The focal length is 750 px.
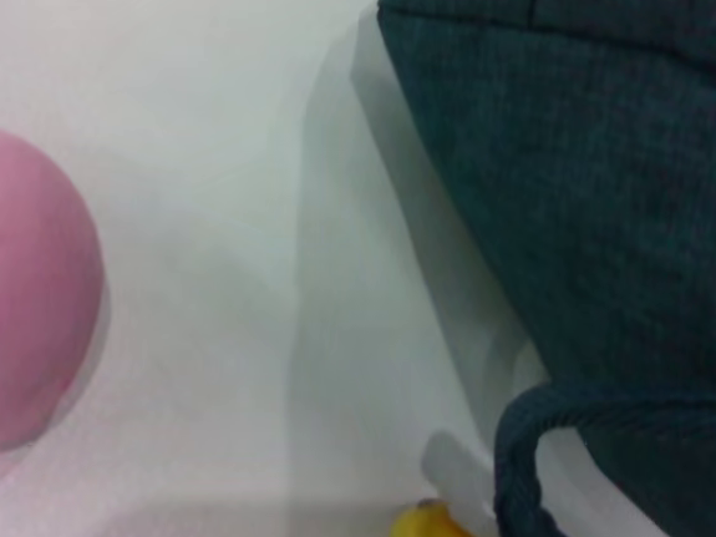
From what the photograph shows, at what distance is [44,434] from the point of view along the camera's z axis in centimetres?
18.8

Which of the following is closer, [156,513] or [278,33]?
[156,513]

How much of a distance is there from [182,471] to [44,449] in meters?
0.04

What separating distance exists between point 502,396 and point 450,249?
54 millimetres

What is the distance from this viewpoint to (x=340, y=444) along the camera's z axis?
0.743 feet

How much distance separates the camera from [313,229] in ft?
0.77

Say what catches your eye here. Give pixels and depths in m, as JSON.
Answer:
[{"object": "loop handle", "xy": [546, 465], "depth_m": 0.260}]

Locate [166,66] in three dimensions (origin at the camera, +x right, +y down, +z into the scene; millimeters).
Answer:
(-56, -59, 220)

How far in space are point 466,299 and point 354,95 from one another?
0.08 meters

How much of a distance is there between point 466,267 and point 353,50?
0.274ft

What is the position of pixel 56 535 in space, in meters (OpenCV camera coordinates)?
(-0.073, 0.065, 0.185)

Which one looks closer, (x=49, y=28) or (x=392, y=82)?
(x=49, y=28)

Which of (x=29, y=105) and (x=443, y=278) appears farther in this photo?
(x=443, y=278)

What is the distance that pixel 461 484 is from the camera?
0.808 feet

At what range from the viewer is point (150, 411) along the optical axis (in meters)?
0.20

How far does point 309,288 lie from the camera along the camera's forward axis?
0.756 ft

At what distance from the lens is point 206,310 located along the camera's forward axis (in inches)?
8.38

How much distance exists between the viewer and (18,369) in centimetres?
16.5
